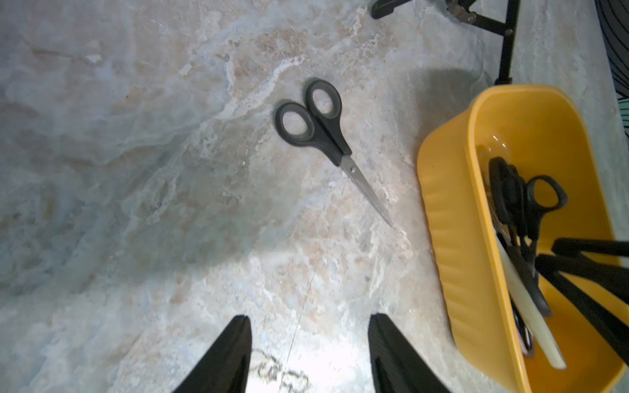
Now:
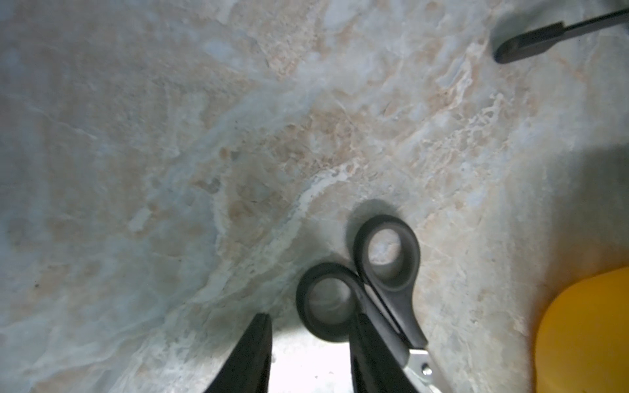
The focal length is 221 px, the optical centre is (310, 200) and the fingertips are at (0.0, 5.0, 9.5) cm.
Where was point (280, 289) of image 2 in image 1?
[265, 118]
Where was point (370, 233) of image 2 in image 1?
[313, 88]
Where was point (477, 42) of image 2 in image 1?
[361, 7]
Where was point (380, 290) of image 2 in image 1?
[322, 118]
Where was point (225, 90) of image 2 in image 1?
[230, 12]
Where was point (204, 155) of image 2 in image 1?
[220, 42]
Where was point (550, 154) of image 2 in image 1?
[409, 68]
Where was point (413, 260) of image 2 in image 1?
[338, 105]
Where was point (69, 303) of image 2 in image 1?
[145, 109]
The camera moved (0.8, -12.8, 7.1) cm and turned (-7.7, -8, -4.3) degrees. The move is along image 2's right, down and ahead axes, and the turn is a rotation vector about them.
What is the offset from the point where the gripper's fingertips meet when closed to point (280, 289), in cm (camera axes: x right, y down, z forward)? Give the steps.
Same point in image 1: (265, 118)
Lens distortion: small
Without the rotation = (265, 118) rotated by (7.7, 8, 4.3) degrees = (302, 82)
Shift in y = 82 - 289 = -207 px
Pixels from centre = 82 - 200 = -118 px
Depth = (focal length * move down - pixels from centre * move ahead) / shift = (221 * (-12.8) - (-118) * 7.1) / (-207) = (-2828.8 - (-837.8)) / (-207) = -1991 / (-207) = 9.6 cm
Right of the camera ≈ -1.3 cm
Down from the camera ≈ 3.7 cm
Offset = (right, down, depth) - fingertips = (-1.3, 3.7, 9.6) - (0.0, 5.0, 9.5) = (-1.3, -1.3, 0.1) cm
Between the fingers? maybe
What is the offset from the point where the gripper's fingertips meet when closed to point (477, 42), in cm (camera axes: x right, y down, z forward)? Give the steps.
Same point in image 1: (361, 7)
Lens distortion: small, but non-square pixels can throw off triangulation
Depth by eye ≈ 11.7 cm
Right of the camera ≈ 8.9 cm
Down from the camera ≈ -7.9 cm
Offset = (right, down, depth) - fingertips = (8.9, -7.9, 11.7) - (0.0, 5.0, 9.5) = (8.9, -12.9, 2.2) cm
Between the fingers? no
